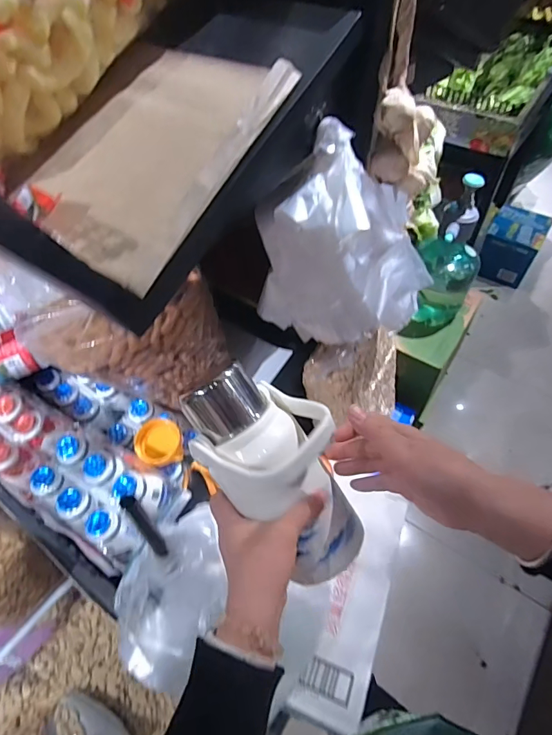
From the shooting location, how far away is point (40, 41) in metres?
0.385

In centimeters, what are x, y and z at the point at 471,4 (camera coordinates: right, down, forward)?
(26.7, -49.5, 59.7)

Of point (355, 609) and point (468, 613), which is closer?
point (355, 609)

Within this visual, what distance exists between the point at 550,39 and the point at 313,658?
2239 mm

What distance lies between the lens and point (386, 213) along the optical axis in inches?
22.72

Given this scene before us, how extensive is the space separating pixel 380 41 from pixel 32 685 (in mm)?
1001

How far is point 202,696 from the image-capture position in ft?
1.071

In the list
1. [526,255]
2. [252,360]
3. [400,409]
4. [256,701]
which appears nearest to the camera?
[256,701]

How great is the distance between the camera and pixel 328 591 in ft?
2.183

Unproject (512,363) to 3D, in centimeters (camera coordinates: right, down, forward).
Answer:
(102.4, -1.7, 186.0)

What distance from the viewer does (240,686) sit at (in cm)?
33.3

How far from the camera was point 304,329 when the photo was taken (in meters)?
0.678

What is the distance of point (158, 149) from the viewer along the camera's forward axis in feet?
1.360

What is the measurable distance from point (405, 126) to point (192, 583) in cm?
63.4

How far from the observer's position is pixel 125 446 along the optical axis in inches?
26.78

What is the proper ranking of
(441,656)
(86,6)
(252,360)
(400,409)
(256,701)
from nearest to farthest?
1. (256,701)
2. (86,6)
3. (252,360)
4. (400,409)
5. (441,656)

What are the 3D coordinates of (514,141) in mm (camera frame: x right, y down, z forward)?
(890, -843, 1620)

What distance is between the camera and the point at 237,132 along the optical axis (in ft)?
1.297

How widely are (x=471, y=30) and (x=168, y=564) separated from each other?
2.812ft

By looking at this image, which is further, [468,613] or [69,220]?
[468,613]

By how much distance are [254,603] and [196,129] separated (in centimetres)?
42.6

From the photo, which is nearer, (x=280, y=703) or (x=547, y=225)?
(x=280, y=703)

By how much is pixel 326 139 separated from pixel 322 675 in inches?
28.33
